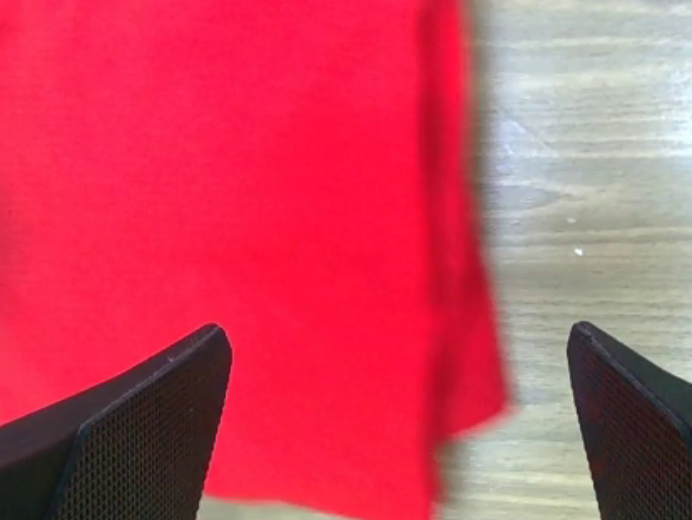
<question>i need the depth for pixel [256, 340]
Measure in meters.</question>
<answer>0.269 m</answer>
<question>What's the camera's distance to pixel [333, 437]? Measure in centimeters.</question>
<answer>26.1 cm</answer>
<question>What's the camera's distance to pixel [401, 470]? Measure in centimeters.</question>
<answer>25.1 cm</answer>
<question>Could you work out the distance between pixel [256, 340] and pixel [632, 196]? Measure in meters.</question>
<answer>0.153 m</answer>
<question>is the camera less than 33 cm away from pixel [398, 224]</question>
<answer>Yes</answer>
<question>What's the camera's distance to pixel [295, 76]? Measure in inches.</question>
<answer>9.5 in</answer>
